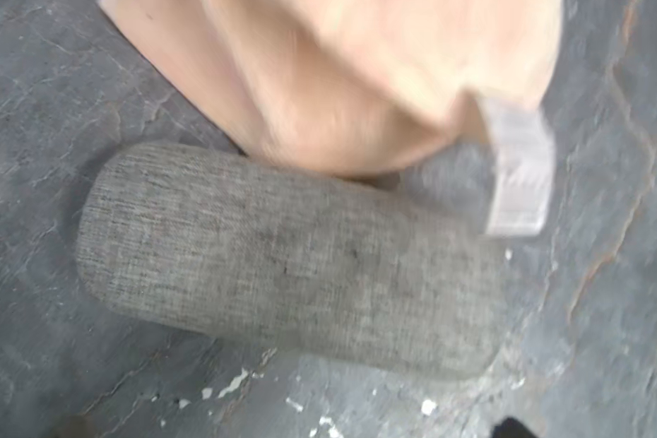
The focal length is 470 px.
(1) What's the biggest dimension of the grey eyeglass case at pixel <286, 256>? Give it in m.
Solution: 0.160
(2) Now find how far the peach cloth at pixel <353, 30> is from the grey eyeglass case at pixel <286, 256>. Give it in m.
Solution: 0.076
(3) Which one is closer to the lens, the peach cloth at pixel <353, 30> or the grey eyeglass case at pixel <286, 256>, in this image?
Solution: peach cloth
